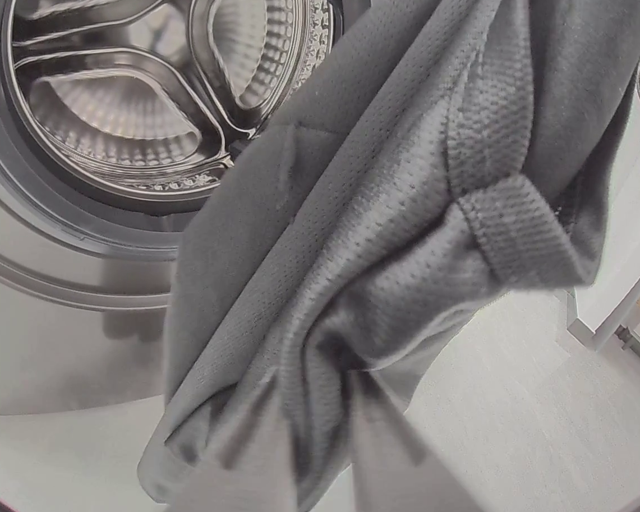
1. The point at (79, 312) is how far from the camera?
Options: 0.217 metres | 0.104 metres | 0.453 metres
0.217 metres
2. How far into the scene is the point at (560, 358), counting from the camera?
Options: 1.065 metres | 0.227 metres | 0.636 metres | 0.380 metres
1.065 metres
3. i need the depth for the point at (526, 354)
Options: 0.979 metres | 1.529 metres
0.979 metres
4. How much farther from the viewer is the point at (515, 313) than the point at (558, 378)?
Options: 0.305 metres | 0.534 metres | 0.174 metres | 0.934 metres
0.305 metres
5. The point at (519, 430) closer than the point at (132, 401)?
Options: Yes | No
No
